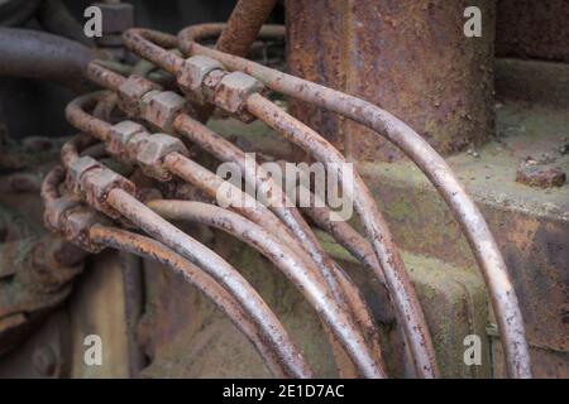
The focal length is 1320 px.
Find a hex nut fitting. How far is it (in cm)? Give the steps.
Pixel: (96, 183)
Endpoints: (71, 164), (119, 213)
Size in the image = √((119 - 71)² + (213 - 164)²) = 69 px
Real size ≈ 3.6 cm
Depth = focal length × real size / size in the image = 1320 × 3.6 / 69 = 68.9 cm
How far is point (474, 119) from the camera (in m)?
0.713
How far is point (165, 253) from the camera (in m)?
0.656
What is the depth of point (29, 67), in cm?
80.0
